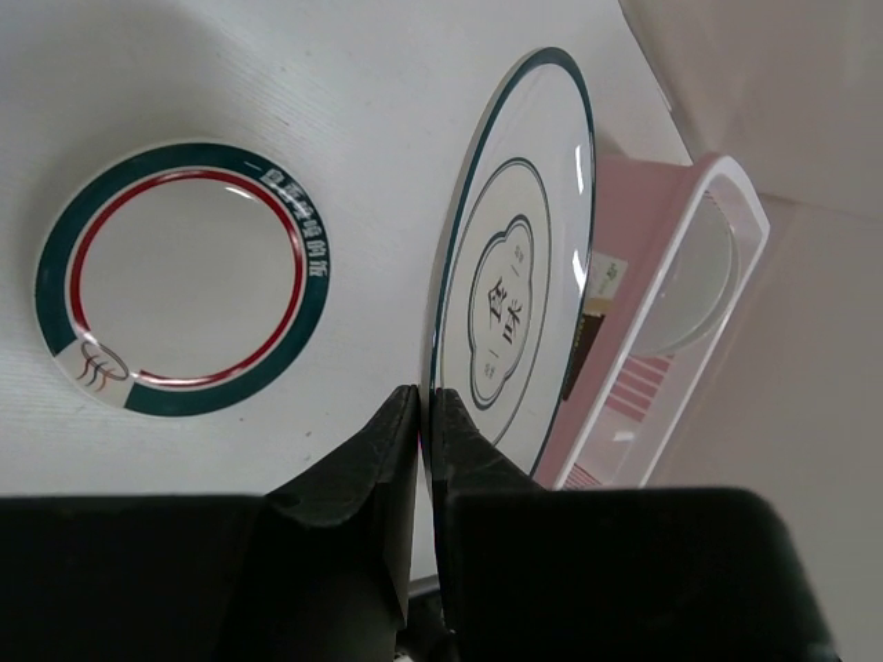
Camera-to-plate near column 185, row 268 range?
A. 1001 mm B. 572 mm C. 187 mm D. 327 mm
D. 327 mm
How wide must the gripper open to fit around the plate near column 185, row 268?
A. 172 mm B. 336 mm
A. 172 mm
